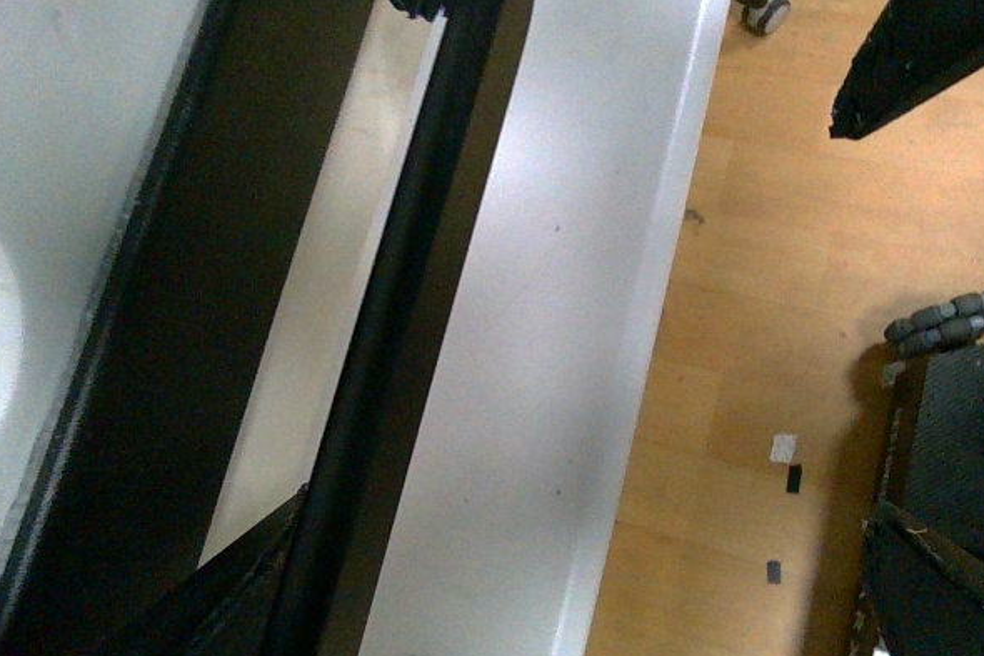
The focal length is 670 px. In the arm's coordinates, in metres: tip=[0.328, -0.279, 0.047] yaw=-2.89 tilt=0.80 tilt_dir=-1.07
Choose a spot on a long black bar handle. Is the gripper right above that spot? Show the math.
Long black bar handle: at (392, 329)
Going straight down, the gripper lands at: (677, 524)
Offset right in the picture ≈ -0.018 m
Offset up in the picture ≈ 0.018 m
Picture right, in the arm's axes = (cos(yaw), sin(yaw)) = (cos(-2.89), sin(-2.89)) = (-0.969, -0.249)
Picture up, in the arm's axes = (-sin(yaw), cos(yaw)) = (0.249, -0.969)
Move = offset right * picture right + offset up * picture up = -0.018 * (-0.969, -0.249) + 0.018 * (0.249, -0.969) = (0.022, -0.013) m
Target = tip + move = (0.328, -0.279) + (0.022, -0.013) = (0.350, -0.292) m
Distance to move = sqrt(0.022^2 + (-0.013)^2) = 0.026 m
Lined up (within 0.02 m)? 0.026 >= 0.02, so no
